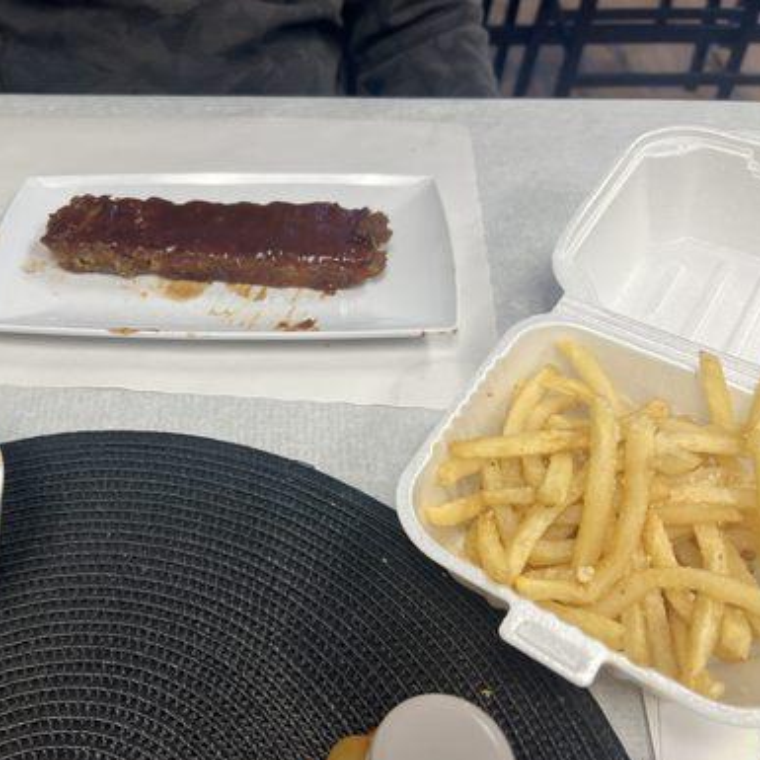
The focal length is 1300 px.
Input: How broad is the seasoned french fry at x=628, y=506?
Output: The breadth of the seasoned french fry at x=628, y=506 is about 0.9 centimetres.
Input: What is the longest measurement of the glazed rib meat?
Output: In the real world, the longest dimension of the glazed rib meat is about 16.4 centimetres.
